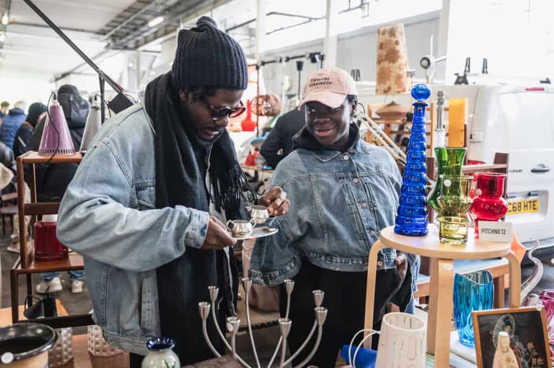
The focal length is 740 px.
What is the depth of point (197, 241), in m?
1.849
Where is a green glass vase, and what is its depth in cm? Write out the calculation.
Position in the image: (454, 208)
Opposite edges: (453, 243), (456, 175)
Size in the image = √((456 - 453)² + (243 - 175)²) = 68 px
True size ≈ 18.0 cm
Distance from the camera = focal length · true size / size in the image = 740 · 18.0 / 68 = 195.9 cm
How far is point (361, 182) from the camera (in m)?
2.422
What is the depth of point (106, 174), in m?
1.849
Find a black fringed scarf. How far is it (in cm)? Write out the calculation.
Position in the image: (191, 194)
Opposite edges: (169, 72), (200, 360)
Size in the image = √((200 - 169)² + (360 - 72)²) = 290 px
True size ≈ 77.7 cm
Distance from the camera = focal length · true size / size in the image = 740 · 77.7 / 290 = 198.3 cm
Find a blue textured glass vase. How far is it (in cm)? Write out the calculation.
Position in the image: (414, 173)
Opposite edges: (410, 235), (421, 84)
Size in the image = √((421 - 410)² + (235 - 84)²) = 151 px
True size ≈ 41.8 cm
Distance from the camera = focal length · true size / size in the image = 740 · 41.8 / 151 = 204.8 cm
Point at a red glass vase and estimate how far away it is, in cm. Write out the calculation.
Position in the image: (488, 198)
Opposite edges: (477, 236), (492, 173)
Size in the image = √((492 - 477)² + (236 - 173)²) = 65 px
True size ≈ 17.5 cm
Distance from the camera = focal length · true size / size in the image = 740 · 17.5 / 65 = 199.2 cm
